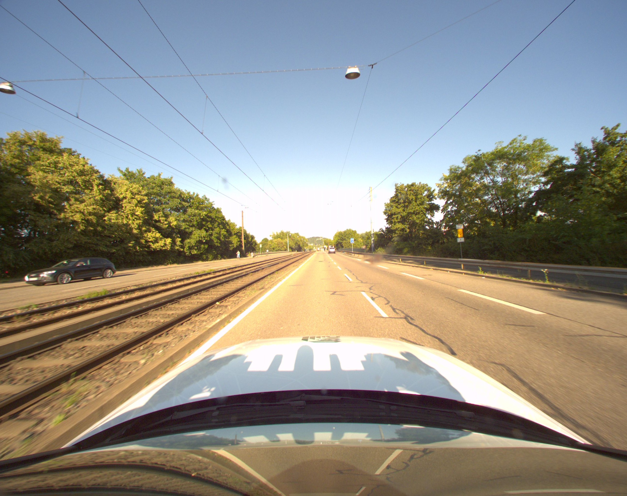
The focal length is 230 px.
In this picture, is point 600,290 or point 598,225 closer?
point 600,290

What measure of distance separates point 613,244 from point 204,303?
16650 mm

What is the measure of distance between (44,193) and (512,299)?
3044 centimetres

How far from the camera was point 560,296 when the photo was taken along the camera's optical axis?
6.83m

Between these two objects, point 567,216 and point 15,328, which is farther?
point 567,216

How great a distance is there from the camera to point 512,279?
9833 millimetres

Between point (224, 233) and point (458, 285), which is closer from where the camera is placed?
point (458, 285)

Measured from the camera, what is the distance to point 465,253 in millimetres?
18525

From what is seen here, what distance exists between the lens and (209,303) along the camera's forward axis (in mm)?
6340

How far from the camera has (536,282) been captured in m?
8.82

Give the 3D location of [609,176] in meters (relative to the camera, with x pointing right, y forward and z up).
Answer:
(17.47, 14.04, 4.14)

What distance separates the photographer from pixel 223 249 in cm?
4755

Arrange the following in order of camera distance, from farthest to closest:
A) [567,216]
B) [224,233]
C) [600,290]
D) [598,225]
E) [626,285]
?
[224,233] → [567,216] → [598,225] → [626,285] → [600,290]

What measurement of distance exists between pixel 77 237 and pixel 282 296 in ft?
76.8

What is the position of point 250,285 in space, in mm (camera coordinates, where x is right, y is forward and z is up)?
(-2859, 9958, -1628)

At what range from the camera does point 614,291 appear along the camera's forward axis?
6.71m

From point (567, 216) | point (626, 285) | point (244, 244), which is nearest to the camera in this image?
point (626, 285)

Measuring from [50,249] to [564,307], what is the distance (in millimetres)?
30801

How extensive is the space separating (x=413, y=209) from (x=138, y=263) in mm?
35009

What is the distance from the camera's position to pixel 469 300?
6553mm

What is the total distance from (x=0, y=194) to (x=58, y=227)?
4029 millimetres

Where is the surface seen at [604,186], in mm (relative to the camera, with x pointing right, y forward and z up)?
(16446, 13465, 3412)

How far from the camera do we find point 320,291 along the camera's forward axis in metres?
8.26
